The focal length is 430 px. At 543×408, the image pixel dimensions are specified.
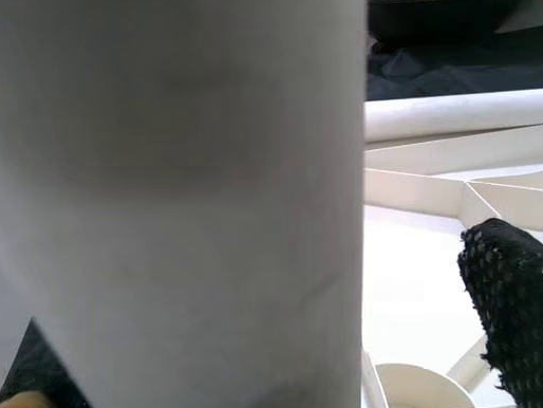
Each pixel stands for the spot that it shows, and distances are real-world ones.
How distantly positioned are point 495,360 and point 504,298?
0.01 meters

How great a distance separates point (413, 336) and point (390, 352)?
18mm

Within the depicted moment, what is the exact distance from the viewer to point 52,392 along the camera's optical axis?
61mm

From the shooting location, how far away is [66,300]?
0.06 metres

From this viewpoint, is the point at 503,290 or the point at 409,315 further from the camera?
the point at 409,315

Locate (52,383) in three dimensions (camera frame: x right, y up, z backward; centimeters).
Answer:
(-3.1, -2.6, -6.2)

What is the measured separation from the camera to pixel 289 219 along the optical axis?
5.5 cm

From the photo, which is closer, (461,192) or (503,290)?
(503,290)

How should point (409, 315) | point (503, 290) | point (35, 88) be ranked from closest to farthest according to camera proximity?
point (35, 88) → point (503, 290) → point (409, 315)

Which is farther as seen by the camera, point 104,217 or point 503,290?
point 503,290

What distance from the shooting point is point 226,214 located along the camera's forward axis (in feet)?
0.18

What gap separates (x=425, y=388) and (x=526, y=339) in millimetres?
146

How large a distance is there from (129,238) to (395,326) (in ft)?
0.72

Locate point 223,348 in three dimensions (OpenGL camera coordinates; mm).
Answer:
(-7, -20, -59)

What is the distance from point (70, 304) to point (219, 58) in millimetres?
38

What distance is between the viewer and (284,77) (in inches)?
1.96

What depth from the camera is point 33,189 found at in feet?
0.17

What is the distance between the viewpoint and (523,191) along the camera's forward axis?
0.30 m

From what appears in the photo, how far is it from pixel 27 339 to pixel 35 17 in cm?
5.0

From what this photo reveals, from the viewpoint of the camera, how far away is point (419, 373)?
203 mm

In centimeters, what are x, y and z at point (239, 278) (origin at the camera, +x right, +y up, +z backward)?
(-0.4, -1.0, -5.6)

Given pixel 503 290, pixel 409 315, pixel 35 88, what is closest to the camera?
pixel 35 88

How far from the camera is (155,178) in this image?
5.1cm
